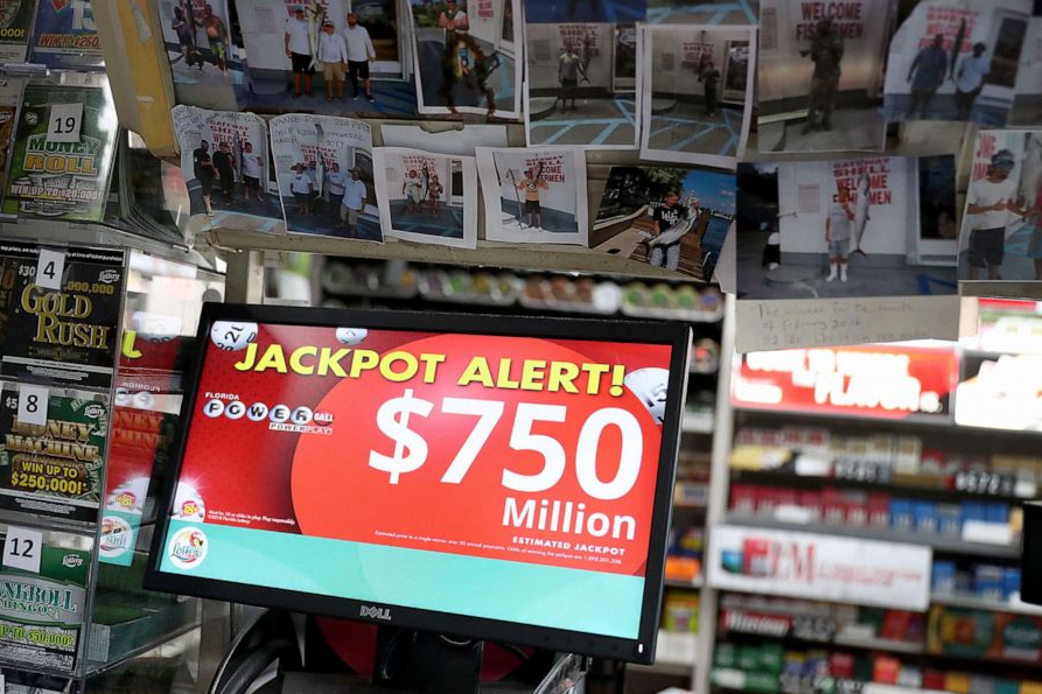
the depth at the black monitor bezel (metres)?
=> ~1.44 metres
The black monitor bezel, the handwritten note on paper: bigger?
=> The black monitor bezel
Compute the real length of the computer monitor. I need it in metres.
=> ~0.46 metres
